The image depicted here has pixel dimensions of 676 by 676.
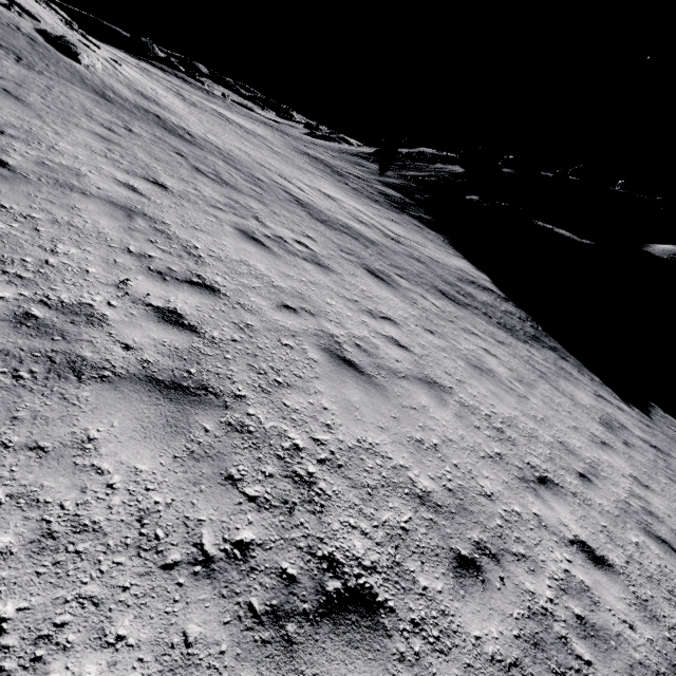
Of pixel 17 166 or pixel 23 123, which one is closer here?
pixel 17 166

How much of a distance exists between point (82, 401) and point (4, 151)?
17.1ft

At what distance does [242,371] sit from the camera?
149 inches

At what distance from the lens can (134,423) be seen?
268cm

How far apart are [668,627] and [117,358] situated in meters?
6.56

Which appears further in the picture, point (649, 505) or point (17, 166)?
point (649, 505)

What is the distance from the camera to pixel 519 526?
3.97 metres

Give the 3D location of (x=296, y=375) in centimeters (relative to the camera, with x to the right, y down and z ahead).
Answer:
(-52, 47, 422)

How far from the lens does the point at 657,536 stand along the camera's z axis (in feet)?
17.9

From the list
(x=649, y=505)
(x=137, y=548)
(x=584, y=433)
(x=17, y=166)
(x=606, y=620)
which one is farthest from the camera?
(x=584, y=433)

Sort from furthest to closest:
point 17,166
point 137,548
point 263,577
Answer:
1. point 17,166
2. point 263,577
3. point 137,548

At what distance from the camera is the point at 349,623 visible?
228 centimetres

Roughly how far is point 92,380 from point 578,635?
4893 millimetres

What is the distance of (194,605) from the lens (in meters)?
1.96

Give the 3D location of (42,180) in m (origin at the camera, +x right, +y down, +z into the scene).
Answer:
(-4.40, -2.35, 5.04)

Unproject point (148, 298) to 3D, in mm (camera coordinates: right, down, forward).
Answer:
(-2257, -471, 4023)

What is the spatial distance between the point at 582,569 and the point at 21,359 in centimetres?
599

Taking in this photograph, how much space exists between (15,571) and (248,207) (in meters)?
9.20

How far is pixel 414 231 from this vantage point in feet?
75.6

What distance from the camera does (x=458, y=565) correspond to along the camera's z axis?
10.2ft

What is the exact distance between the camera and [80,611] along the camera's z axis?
1724mm

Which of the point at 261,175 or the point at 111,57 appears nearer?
the point at 261,175

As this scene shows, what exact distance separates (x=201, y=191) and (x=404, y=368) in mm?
6728
